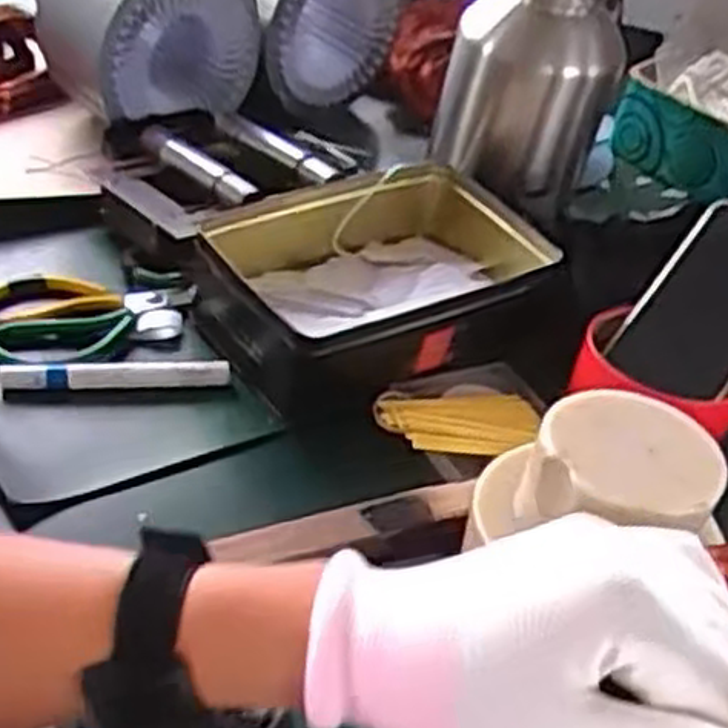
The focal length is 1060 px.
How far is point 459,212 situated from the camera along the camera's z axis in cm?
83.7

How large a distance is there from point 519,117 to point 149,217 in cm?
28.5

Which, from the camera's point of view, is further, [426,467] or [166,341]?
[166,341]

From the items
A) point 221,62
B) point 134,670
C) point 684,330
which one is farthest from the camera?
point 221,62

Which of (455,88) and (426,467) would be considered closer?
(426,467)

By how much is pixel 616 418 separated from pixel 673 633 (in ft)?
0.670

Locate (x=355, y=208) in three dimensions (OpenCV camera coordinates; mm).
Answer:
(-8, -110, 789)

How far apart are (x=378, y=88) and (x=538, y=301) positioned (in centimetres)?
41.1

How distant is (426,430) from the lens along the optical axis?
0.669m

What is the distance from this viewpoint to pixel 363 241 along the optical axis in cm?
83.1

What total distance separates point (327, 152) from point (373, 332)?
0.280 meters

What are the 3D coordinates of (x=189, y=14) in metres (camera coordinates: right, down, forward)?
(-0.146, -0.284, 0.914)

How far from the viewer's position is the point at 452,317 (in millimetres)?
696

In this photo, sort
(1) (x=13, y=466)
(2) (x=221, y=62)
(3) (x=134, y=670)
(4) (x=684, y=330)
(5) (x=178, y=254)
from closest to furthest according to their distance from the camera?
(3) (x=134, y=670) < (1) (x=13, y=466) < (4) (x=684, y=330) < (5) (x=178, y=254) < (2) (x=221, y=62)

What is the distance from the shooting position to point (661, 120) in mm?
1009

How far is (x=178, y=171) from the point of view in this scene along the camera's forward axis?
0.839m

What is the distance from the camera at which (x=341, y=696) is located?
0.328 metres

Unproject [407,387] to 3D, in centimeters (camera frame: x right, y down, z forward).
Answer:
(2.8, 1.7, 71.3)

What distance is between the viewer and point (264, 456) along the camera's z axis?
654 millimetres

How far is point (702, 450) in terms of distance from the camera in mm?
470

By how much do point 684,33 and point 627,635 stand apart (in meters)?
0.888

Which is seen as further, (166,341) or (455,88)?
(455,88)

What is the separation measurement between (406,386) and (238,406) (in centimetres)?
11.3
